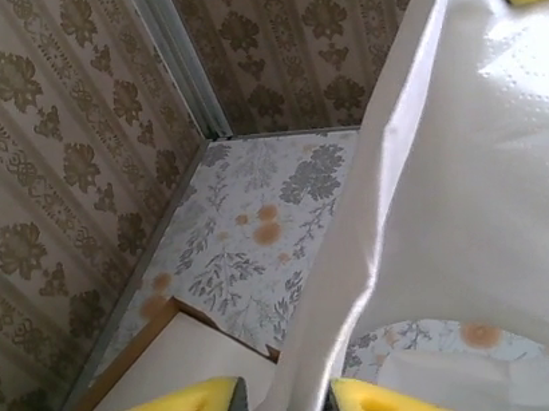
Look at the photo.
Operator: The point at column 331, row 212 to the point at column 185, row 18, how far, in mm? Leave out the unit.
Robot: 401
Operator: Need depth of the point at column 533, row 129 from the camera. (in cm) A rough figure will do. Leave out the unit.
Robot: 13
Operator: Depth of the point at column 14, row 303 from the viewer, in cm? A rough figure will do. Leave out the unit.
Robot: 59
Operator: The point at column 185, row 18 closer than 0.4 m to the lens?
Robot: no
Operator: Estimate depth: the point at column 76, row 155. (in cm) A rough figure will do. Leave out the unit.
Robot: 68
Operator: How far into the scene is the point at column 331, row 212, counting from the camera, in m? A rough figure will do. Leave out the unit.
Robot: 0.71
